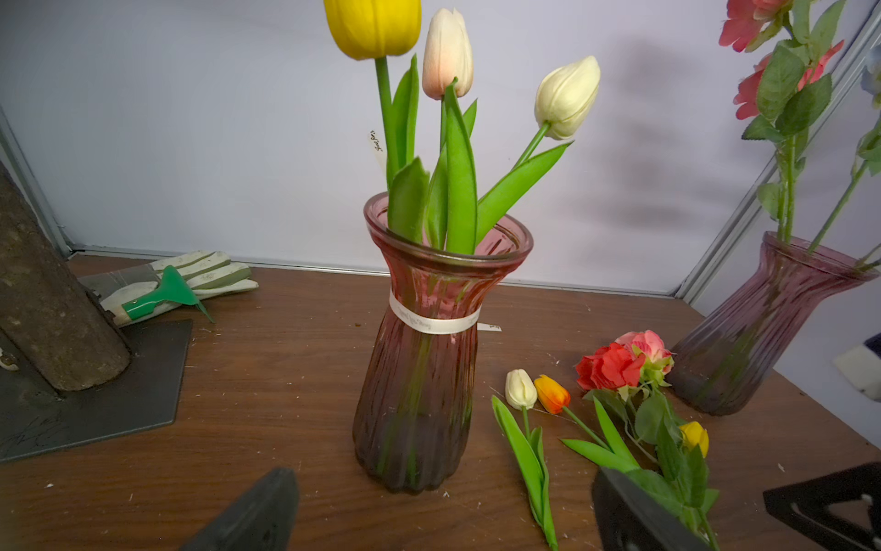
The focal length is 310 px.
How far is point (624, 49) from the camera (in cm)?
44.3
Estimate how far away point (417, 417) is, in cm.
21.7
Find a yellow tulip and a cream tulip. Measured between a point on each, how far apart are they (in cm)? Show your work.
Yellow tulip: pixel (374, 27), depth ≈ 10.9 cm
Cream tulip: pixel (567, 88), depth ≈ 18.6 cm
Gap across the image ≈ 10.4 cm
Depth gap = 18.6 − 10.9 = 7.7 cm
Total distance = √(gap across the image² + depth gap²) = √(10.4² + 7.7²) = 12.9 cm
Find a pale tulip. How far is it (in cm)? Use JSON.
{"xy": [521, 395], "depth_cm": 35.5}
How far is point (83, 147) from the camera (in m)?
0.41
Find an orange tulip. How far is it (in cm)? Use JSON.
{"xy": [555, 396], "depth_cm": 36.5}
